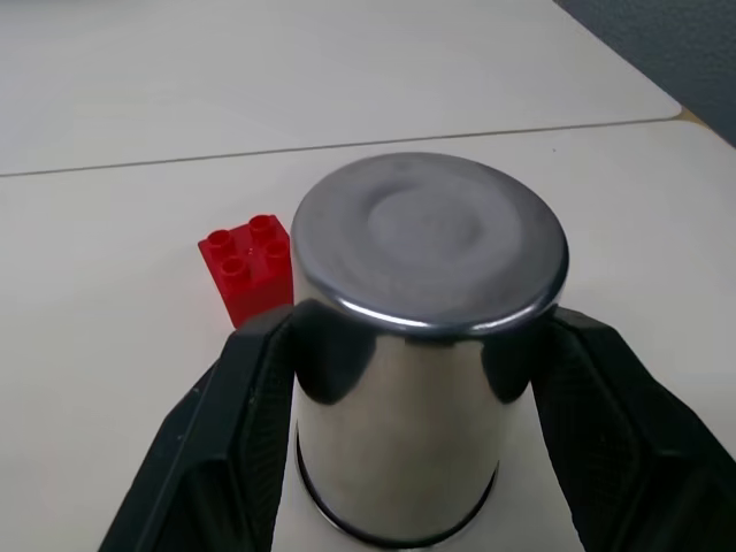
d(the cup seen at (419, 346), the spot at pixel (363, 204)):
3.2 cm.
depth of the cup seen at (419, 346):
7.0 cm.
real distance the spot at pixel (413, 271) to the spot at pixel (566, 351):
3.0 cm.
lens-to-spot at pixel (391, 321) distance:
7.0 cm.
range to the spot at pixel (363, 204):
8.9 cm.
the spot at pixel (459, 235) camera distance:
8.3 cm.
